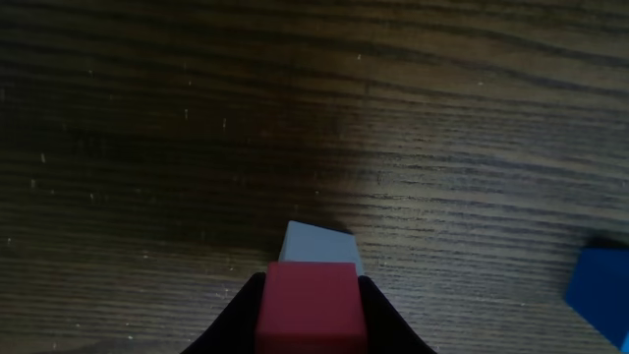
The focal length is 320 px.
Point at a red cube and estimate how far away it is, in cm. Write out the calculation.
Pixel: (311, 319)
Edges: (260, 307), (361, 307)
Size in the image = 361 - 260 = 101 px
Actual size ≈ 2.4 cm
Distance = focal length · actual size / size in the image = 320 · 2.4 / 101 = 7.6 cm
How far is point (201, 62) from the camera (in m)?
0.10
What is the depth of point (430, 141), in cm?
11.2
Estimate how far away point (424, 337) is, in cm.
13.8
